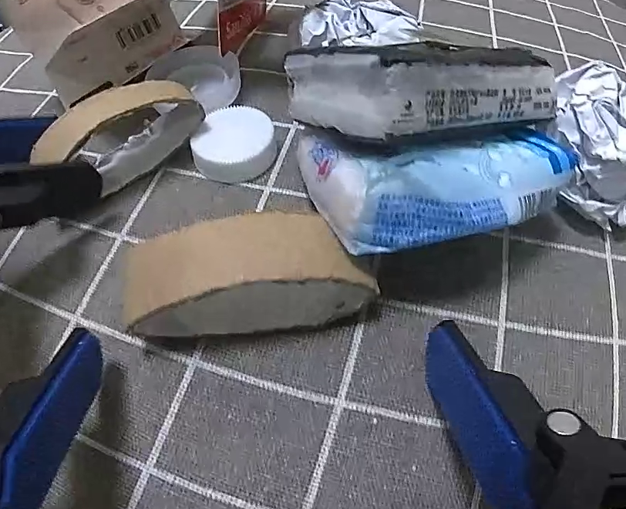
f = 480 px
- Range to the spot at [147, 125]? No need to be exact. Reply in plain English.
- The camera is separated from the spot at [147, 125] by 18 cm.
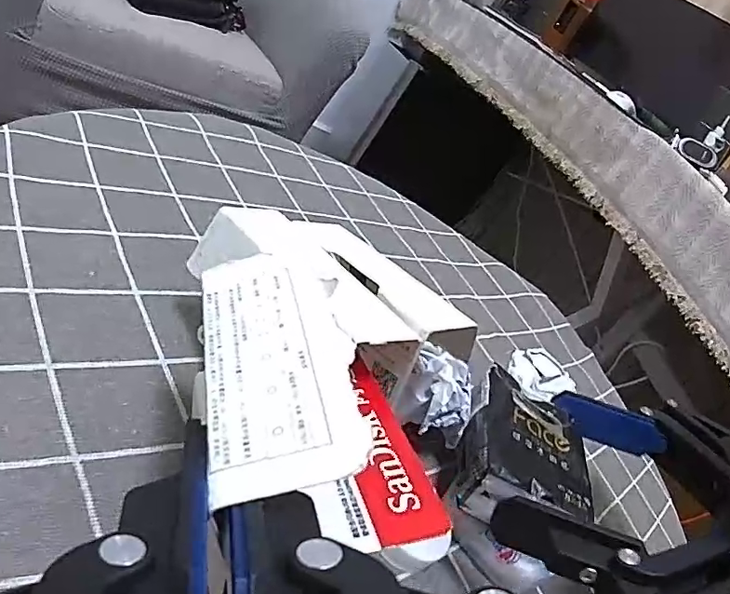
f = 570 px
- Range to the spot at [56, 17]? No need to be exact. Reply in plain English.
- The camera is separated from the spot at [56, 17] by 76 cm.
